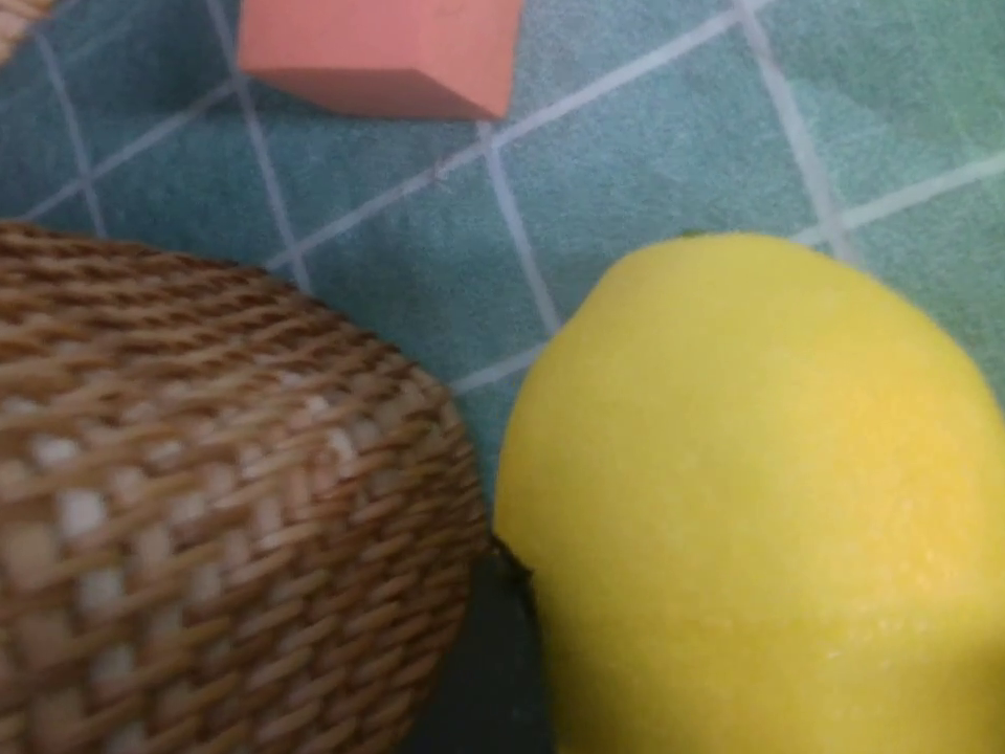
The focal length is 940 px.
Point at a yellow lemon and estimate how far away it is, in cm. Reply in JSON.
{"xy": [772, 492], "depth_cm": 9.5}
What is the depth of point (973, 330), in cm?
14.5
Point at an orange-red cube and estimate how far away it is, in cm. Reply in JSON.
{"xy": [384, 48], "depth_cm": 15.6}
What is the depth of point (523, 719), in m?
0.084
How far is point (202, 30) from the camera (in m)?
0.215
